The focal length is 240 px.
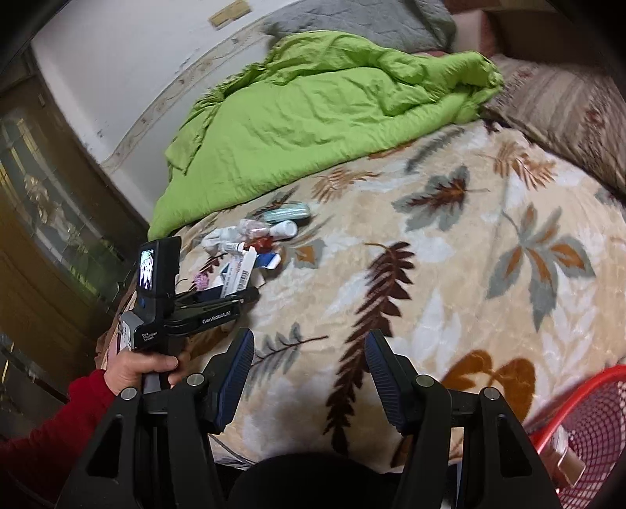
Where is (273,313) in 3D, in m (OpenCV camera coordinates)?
(-0.044, 0.055, 0.298)

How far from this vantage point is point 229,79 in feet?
2.006

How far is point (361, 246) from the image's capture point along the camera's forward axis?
30.6cm

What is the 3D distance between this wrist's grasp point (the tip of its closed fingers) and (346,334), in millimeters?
110

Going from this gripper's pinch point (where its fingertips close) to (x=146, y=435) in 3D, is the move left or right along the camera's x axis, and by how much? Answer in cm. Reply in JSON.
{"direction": "left", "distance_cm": 5.5}

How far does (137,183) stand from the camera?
3.457 ft

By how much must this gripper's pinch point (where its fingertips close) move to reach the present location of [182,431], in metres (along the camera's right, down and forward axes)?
(-0.037, 0.010, -0.079)

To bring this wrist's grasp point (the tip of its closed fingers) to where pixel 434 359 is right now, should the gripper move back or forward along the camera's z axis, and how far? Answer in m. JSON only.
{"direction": "forward", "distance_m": 0.041}

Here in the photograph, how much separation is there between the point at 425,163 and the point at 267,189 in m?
0.397

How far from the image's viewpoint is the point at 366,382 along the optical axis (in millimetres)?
189

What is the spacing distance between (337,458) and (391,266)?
0.207m

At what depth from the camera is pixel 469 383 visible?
0.144 metres

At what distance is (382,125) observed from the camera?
472 mm

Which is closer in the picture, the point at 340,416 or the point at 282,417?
the point at 340,416

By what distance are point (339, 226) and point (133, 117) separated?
4.080ft

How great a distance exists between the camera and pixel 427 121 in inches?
16.70

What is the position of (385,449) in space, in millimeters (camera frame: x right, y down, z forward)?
(63, 147, 150)

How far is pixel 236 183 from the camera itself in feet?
2.038

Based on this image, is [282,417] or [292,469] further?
[282,417]

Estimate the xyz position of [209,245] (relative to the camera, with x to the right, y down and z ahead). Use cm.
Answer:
(-20.3, -5.2, 46.3)

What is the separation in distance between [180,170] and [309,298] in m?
0.719

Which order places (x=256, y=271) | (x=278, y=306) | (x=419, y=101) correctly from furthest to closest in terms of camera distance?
(x=419, y=101) → (x=256, y=271) → (x=278, y=306)

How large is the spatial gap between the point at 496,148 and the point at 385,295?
1.202ft

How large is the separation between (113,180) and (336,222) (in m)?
1.350

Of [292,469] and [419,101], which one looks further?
[419,101]

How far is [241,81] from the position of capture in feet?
2.137

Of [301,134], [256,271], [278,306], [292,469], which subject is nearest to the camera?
[292,469]
